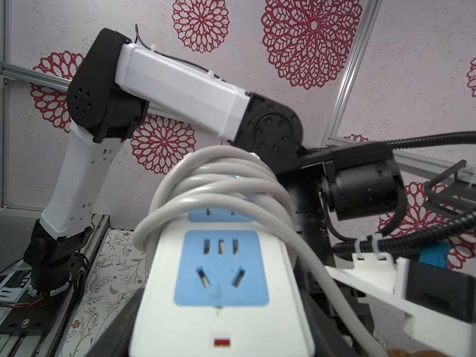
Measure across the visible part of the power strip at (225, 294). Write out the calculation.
True size ≈ 5.4 cm
Endpoints: (143, 294), (299, 294)
Apparent size = 299 - 143 = 156 px
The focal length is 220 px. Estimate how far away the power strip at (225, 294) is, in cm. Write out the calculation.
Depth = focal length * true size / apparent size = 220 * 5.4 / 156 = 7.6 cm
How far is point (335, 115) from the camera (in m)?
0.861
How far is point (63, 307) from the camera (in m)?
0.423
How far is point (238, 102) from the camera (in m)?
0.248
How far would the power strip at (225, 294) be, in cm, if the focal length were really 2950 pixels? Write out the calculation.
Depth = focal length * true size / apparent size = 2950 * 5.4 / 156 = 102.1 cm
